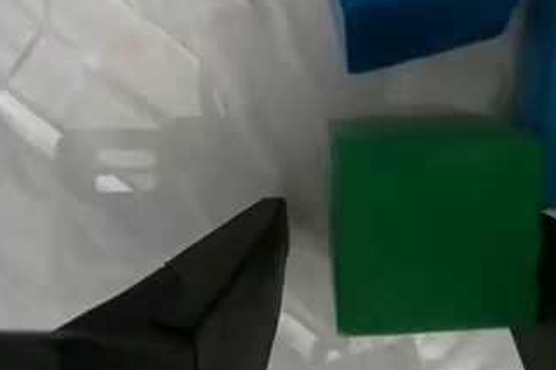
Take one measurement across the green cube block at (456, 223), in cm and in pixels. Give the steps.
Real span: about 3.0 cm
Edges: (330, 227), (539, 222)
Apparent span = sqrt((539 - 330)^2 + (227 - 222)^2) = 209 px
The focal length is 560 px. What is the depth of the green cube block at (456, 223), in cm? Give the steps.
Distance = focal length * real span / apparent span = 560 * 3.0 / 209 = 8.0 cm
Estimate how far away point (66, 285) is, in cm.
11.1
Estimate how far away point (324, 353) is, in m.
0.114
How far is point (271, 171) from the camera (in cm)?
11.0
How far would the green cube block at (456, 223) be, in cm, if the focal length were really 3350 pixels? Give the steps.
Distance = focal length * real span / apparent span = 3350 * 3.0 / 209 = 48.1 cm
